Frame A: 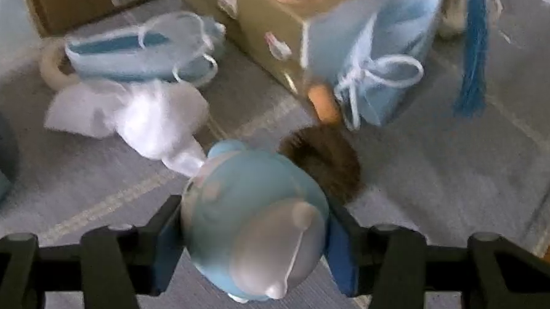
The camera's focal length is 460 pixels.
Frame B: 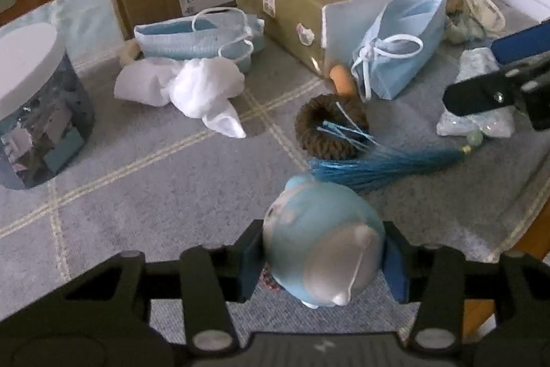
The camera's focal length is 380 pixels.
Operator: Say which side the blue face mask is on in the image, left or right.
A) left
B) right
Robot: B
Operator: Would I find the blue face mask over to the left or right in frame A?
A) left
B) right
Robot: A
